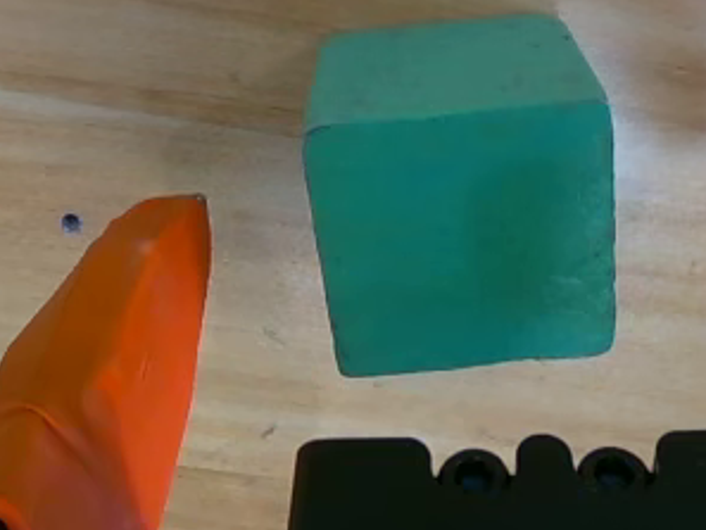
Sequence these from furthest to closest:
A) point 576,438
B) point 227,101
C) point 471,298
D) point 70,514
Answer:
point 576,438 → point 227,101 → point 471,298 → point 70,514

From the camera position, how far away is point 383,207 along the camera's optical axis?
12.3 centimetres

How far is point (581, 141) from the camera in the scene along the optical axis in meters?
0.118

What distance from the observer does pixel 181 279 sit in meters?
0.131

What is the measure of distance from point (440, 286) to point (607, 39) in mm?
55

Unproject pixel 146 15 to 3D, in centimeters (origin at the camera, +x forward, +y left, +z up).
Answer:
(15.3, 3.4, 4.1)

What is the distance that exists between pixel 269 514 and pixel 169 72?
10.2 centimetres

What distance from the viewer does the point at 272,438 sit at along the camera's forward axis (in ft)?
0.652

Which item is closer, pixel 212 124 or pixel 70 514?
pixel 70 514

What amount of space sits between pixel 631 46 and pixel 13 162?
10.9 centimetres

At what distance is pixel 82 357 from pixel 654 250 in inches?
4.31

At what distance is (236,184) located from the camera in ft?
0.552

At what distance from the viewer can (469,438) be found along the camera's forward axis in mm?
197

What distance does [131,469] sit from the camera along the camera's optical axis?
10.8 centimetres

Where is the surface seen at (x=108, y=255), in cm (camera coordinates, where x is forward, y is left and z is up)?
(12.1, 3.1, 0.1)

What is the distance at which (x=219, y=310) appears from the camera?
18.3 centimetres

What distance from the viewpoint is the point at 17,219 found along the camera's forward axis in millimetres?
174

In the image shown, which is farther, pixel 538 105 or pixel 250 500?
pixel 250 500

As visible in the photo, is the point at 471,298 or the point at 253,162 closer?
the point at 471,298

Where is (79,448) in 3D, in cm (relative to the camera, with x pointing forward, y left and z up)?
(10.0, 2.8, -1.9)

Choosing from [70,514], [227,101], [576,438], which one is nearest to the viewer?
[70,514]

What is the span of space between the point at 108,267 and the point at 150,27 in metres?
0.052
